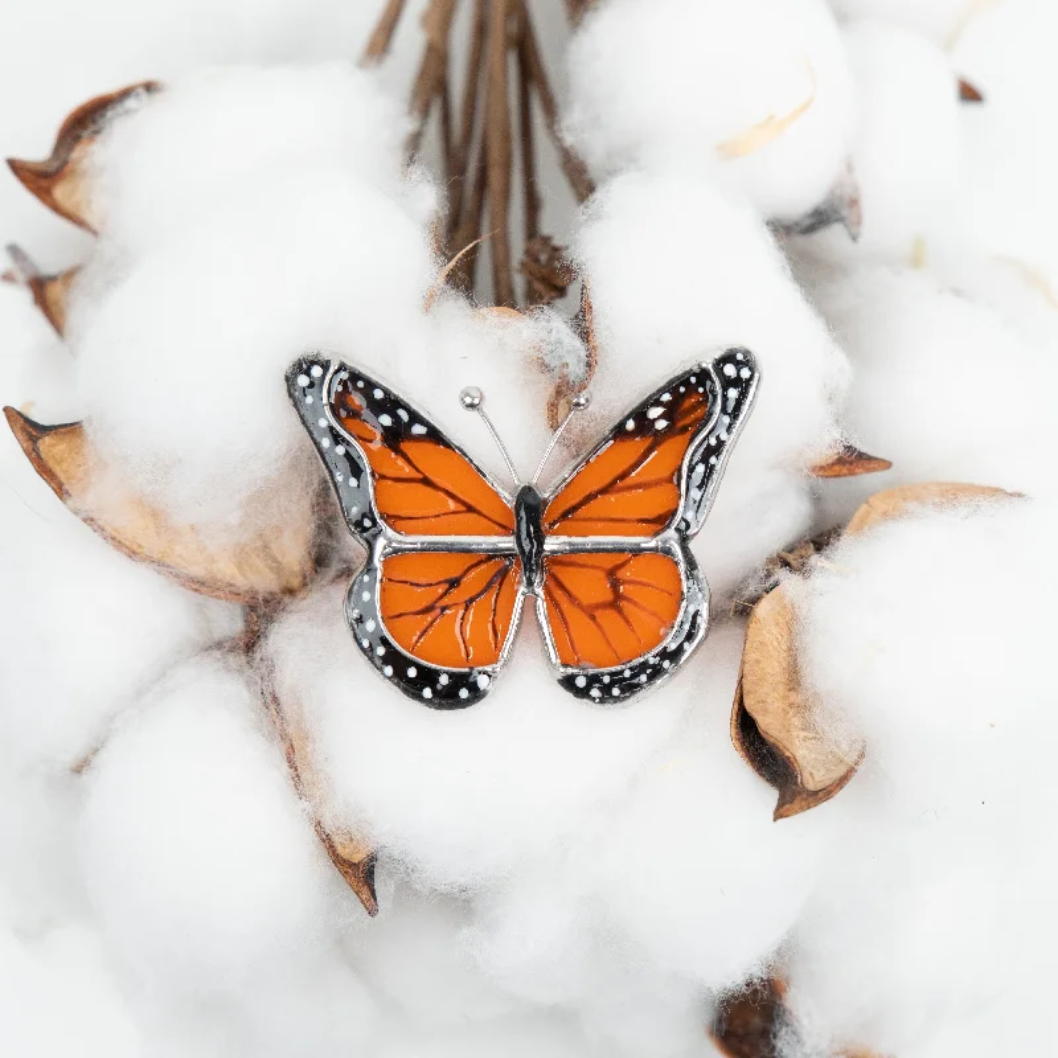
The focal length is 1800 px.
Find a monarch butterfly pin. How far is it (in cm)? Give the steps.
Pixel: (525, 536)
Edges: (351, 528), (696, 532)
Apparent size = √((696 - 351)² + (532 - 528)²) = 345 px
Physical size ≈ 3.7 cm
Distance = focal length × physical size / apparent size = 1800 × 3.7 / 345 = 19.3 cm
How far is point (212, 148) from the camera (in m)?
0.211
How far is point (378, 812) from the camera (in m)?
0.195
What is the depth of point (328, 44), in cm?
25.6
